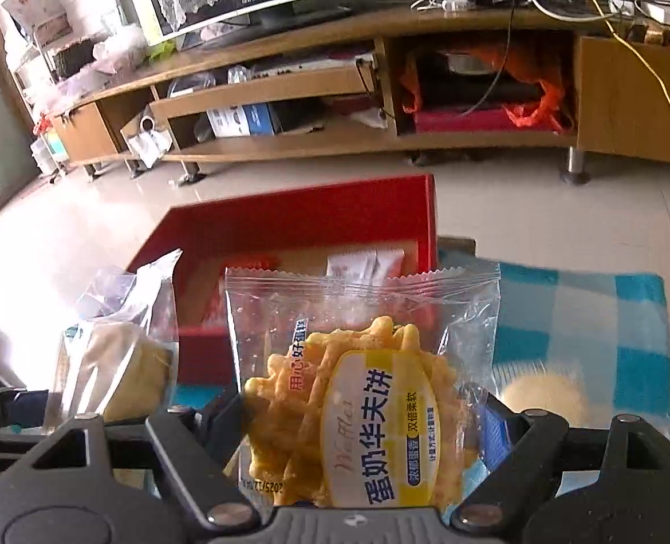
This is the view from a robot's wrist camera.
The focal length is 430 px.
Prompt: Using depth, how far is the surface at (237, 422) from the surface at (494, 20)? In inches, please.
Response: 32.5 in

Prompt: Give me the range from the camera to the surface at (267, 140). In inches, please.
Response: 43.6 in

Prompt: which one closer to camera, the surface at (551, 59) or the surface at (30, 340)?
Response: The surface at (551, 59)

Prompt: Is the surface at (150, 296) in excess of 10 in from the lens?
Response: No

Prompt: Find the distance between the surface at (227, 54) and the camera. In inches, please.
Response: 37.3 in

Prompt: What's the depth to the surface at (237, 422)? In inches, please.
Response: 4.5 in

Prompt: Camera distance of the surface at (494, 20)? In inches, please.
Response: 26.3 in

